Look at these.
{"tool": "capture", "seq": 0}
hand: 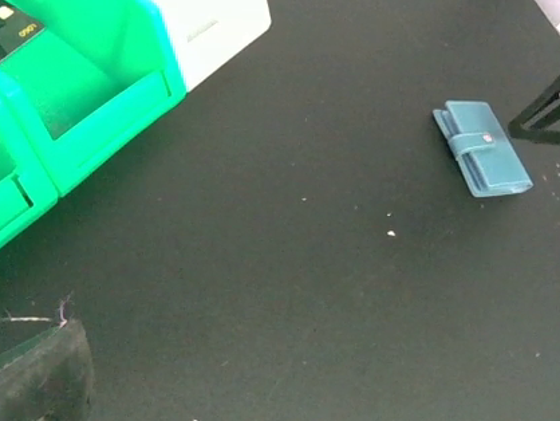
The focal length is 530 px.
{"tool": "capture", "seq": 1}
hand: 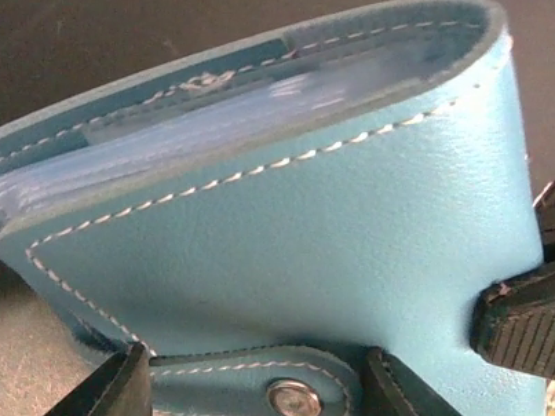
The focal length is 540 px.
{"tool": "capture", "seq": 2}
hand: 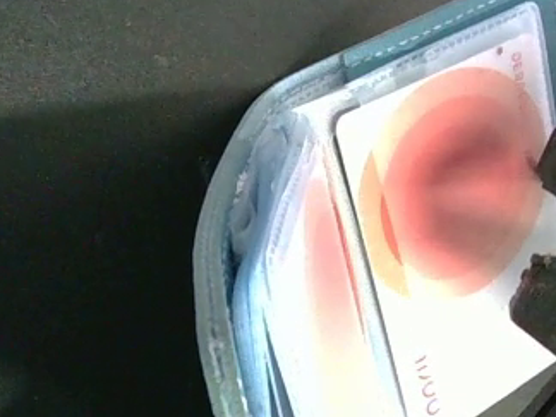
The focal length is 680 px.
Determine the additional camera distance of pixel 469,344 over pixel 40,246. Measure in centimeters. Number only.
6.1

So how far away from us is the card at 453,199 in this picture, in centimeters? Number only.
15.2

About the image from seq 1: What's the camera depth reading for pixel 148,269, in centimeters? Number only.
7.8

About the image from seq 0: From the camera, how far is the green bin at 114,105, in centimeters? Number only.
33.0

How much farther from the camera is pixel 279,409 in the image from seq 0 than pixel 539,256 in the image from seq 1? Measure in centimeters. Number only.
23.9

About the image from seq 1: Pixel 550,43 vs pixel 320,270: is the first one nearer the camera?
No.

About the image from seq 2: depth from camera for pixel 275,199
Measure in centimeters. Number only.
10.9

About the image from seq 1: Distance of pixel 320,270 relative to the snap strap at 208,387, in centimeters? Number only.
3.1

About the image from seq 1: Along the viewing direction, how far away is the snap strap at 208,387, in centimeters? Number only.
9.2

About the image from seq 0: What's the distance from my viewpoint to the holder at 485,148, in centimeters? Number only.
50.1

